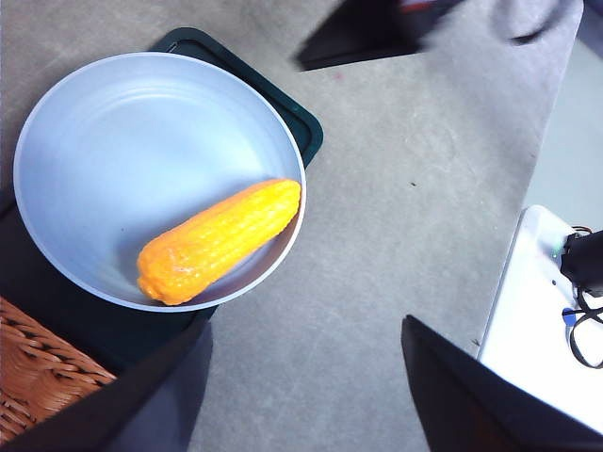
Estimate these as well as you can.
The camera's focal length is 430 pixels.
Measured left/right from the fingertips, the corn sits 2.4 inches to the left.
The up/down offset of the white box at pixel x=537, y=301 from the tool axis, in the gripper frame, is 6.2 inches down.
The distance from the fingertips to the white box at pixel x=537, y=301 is 15.9 inches.
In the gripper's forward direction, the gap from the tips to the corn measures 6.1 inches.
